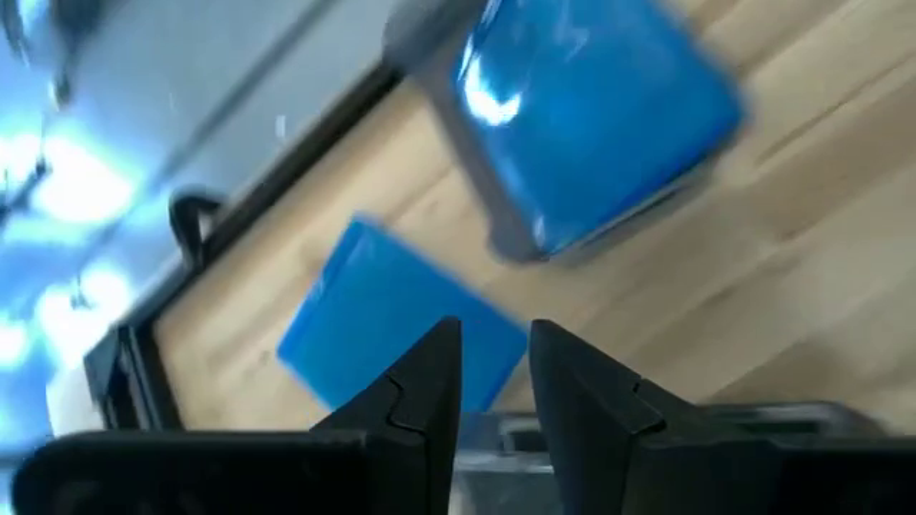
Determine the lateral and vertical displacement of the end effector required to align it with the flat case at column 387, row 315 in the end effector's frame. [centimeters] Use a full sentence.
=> To center the flat case at column 387, row 315 on the tool axis, the gripper moves 6.8 centimeters left and 10.6 centimeters down.
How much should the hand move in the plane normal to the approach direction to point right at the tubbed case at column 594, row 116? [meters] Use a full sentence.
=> To center the tubbed case at column 594, row 116 on the tool axis, the gripper moves 0.058 meters right and 0.044 meters up.
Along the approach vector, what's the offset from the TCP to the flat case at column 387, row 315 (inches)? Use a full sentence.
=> Depth-wise, along the approach, the flat case at column 387, row 315 lies in front of the fingers by 8.9 inches.
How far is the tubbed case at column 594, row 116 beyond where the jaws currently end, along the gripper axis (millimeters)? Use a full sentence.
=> For the fingertips to be even with the tubbed case at column 594, row 116, the arm must advance 155 millimeters.
